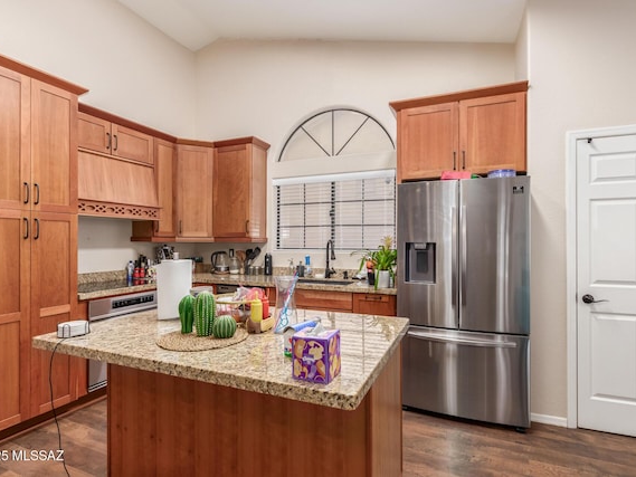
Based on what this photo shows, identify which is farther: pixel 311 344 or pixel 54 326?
pixel 54 326

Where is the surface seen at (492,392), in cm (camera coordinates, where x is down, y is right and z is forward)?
(111, 126, 249)

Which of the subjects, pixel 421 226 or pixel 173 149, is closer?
pixel 421 226

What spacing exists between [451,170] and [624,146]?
113cm

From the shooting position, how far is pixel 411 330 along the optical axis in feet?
9.00

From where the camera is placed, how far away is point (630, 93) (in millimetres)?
2369

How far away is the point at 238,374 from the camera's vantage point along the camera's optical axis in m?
1.06

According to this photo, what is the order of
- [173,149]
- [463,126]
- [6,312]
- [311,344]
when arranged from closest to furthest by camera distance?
1. [311,344]
2. [6,312]
3. [463,126]
4. [173,149]

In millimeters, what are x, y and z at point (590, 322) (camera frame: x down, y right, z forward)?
(598, 1951, 2455)

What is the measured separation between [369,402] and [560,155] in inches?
94.0

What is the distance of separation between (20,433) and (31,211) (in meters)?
1.54

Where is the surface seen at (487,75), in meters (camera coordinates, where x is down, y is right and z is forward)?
(-1.56, 1.62, 3.29)

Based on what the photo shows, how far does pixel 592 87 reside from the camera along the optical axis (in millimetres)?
2463

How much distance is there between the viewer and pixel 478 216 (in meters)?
2.53

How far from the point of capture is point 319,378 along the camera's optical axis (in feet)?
3.29

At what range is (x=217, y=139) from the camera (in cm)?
459

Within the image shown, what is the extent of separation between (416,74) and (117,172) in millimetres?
3096

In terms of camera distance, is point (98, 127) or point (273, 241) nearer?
point (98, 127)

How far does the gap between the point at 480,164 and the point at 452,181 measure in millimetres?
354

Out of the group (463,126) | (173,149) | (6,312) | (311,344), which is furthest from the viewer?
(173,149)

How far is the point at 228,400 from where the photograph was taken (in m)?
1.42

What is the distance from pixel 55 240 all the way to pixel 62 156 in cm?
64

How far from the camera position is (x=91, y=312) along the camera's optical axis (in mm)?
2863
